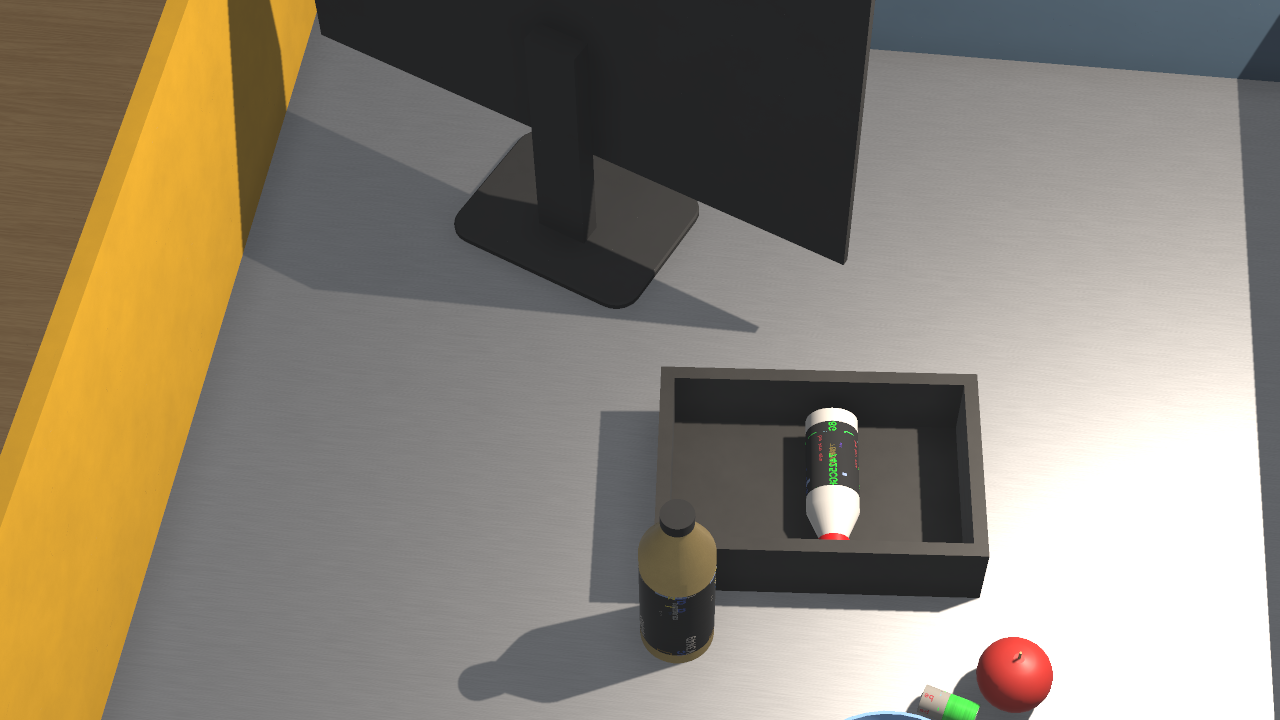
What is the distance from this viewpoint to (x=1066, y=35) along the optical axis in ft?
7.474

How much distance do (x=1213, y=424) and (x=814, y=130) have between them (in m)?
0.508

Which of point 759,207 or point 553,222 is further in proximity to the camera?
point 553,222

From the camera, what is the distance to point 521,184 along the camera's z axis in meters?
2.209

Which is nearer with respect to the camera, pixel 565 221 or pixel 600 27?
pixel 600 27

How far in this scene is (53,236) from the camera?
3.011 m

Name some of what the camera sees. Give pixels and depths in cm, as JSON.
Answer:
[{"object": "battery", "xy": [946, 705], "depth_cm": 182.8}, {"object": "bottle", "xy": [832, 473], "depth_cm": 193.9}]

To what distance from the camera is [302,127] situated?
227.4 cm

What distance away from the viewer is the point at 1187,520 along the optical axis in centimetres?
196.6

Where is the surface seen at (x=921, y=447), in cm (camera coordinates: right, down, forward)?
(27.2, 8.5, 201.4)

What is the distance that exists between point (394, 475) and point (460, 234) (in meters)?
0.297

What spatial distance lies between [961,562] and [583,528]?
0.357 m

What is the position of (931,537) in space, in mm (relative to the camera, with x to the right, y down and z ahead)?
(273, 167, 1955)

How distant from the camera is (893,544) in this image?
73.52 inches

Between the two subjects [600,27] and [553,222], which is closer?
[600,27]

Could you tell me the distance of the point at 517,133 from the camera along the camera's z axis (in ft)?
7.431

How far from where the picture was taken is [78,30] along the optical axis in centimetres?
325.6

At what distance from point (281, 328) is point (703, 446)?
1.479 feet
